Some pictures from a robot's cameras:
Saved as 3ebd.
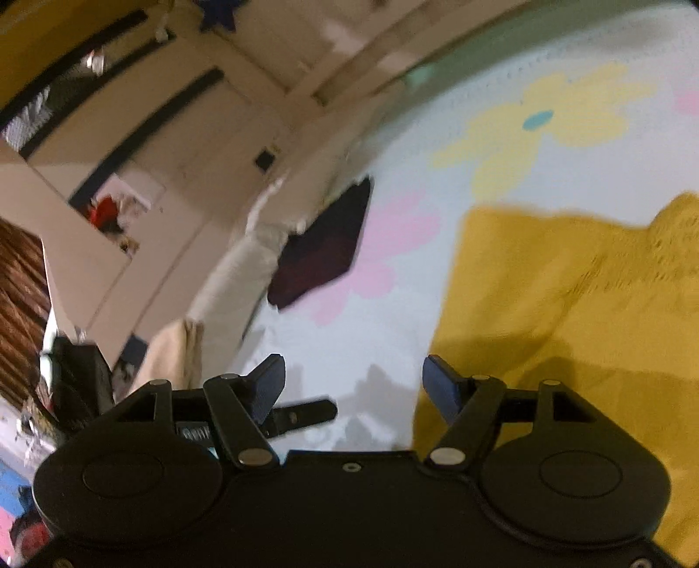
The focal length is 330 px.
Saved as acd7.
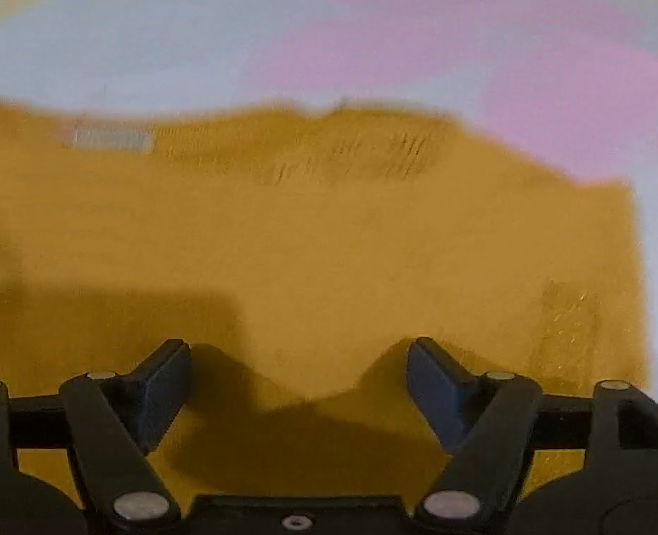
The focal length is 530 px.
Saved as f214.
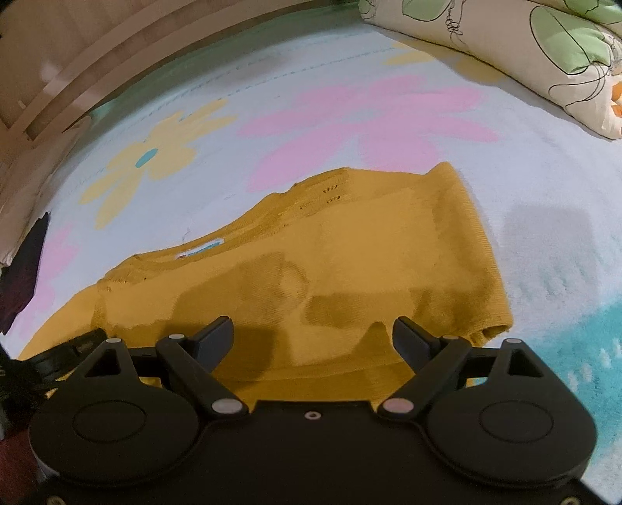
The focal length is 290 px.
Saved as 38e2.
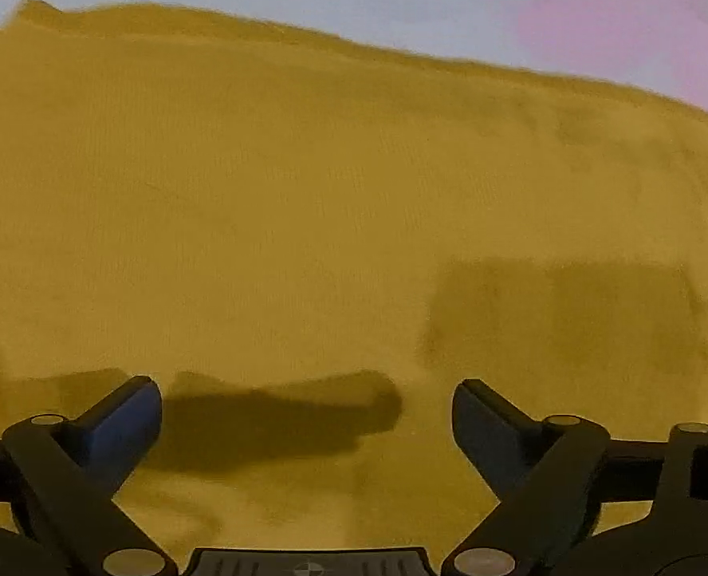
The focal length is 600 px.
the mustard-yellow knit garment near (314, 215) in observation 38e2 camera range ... 188 millimeters.
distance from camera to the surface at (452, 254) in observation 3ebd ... 307 millimeters.
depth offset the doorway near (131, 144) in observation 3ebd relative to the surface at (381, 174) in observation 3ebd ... 145 millimeters.
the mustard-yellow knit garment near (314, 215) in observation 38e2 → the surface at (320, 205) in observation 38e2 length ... 5 millimeters.
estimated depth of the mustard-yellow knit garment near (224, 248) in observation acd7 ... 162 millimeters.
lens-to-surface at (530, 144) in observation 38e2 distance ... 224 millimeters.
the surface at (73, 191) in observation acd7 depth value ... 179 millimeters.
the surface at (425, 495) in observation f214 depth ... 34 millimeters.
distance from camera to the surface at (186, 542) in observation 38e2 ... 140 millimeters.
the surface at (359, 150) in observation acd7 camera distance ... 184 millimeters.
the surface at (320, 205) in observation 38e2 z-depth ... 190 millimeters.
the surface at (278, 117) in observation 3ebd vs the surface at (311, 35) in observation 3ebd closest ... The surface at (311, 35) in observation 3ebd.
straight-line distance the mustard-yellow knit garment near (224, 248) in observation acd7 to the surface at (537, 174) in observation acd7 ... 111 millimeters.
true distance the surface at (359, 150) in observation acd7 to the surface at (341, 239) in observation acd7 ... 40 millimeters.
